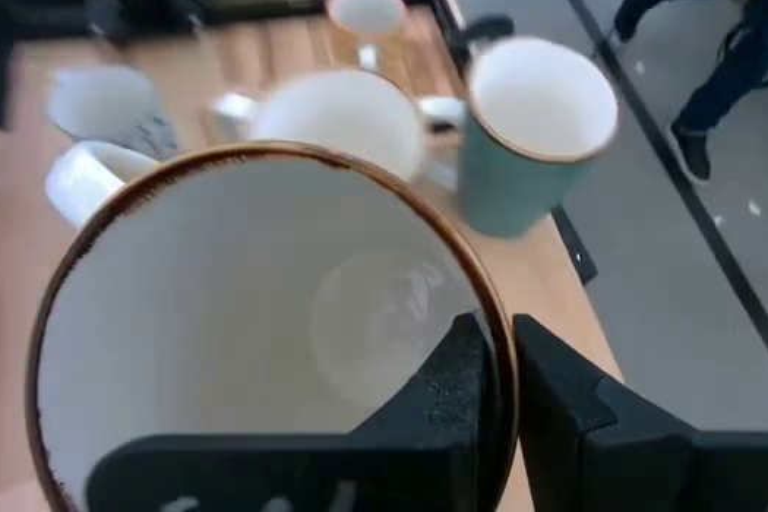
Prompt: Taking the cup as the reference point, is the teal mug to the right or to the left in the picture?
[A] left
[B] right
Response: [B]

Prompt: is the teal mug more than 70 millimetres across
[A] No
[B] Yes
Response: [B]

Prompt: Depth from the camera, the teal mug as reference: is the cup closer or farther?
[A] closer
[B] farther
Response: [B]

